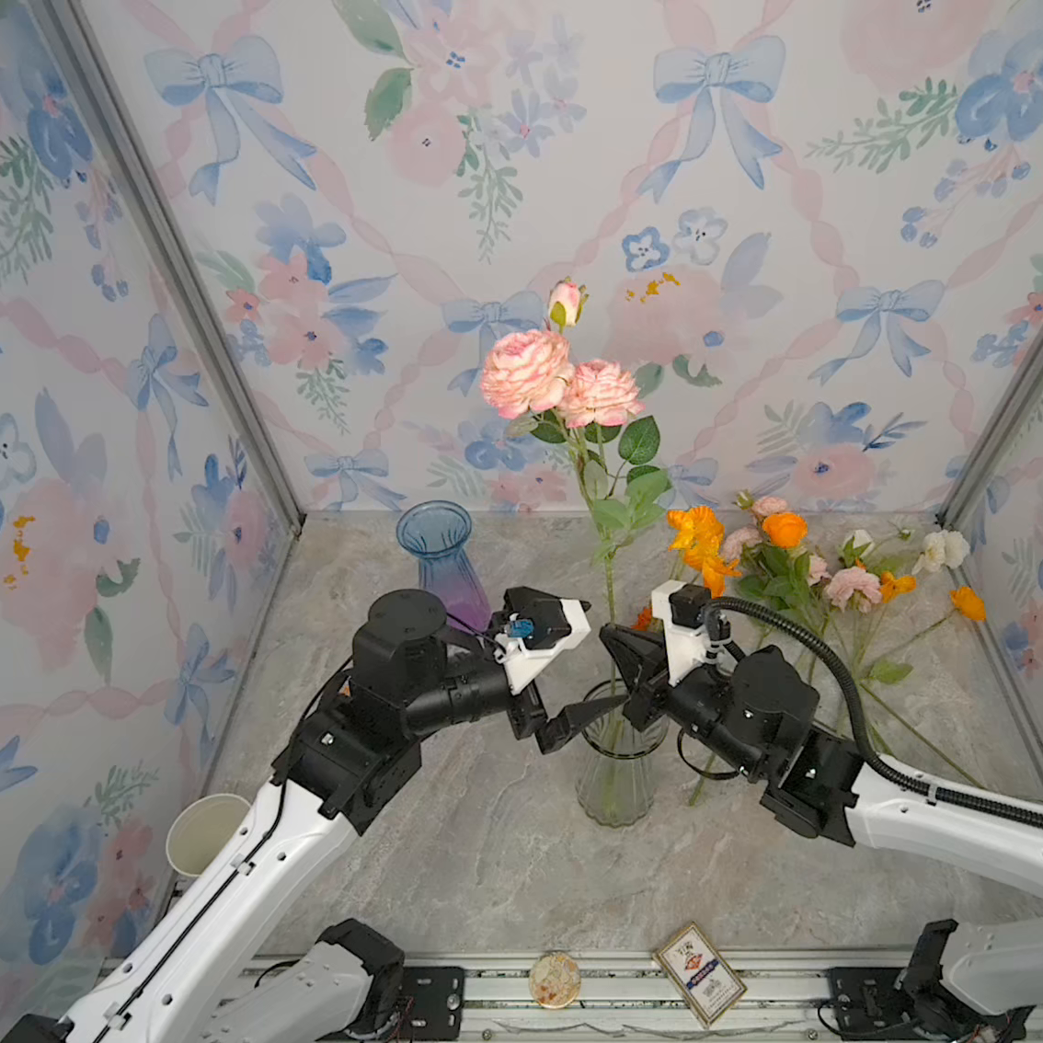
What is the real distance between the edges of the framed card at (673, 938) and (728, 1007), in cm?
8.7
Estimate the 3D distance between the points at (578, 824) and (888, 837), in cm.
43.6
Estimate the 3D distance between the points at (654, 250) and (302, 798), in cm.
79.7
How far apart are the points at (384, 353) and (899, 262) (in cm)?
73.1
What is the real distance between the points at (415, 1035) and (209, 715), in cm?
54.3
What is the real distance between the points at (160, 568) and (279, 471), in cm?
34.0
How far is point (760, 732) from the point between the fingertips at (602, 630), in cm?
20.7
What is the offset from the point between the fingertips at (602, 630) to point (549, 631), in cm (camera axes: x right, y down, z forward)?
-4.5, -1.2, -20.5
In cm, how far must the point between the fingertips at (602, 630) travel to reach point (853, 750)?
26.3
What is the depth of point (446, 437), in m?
1.140
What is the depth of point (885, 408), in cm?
110.3
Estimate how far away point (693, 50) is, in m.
0.752
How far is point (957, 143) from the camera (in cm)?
81.3
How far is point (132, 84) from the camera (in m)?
0.760
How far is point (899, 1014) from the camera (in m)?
0.746
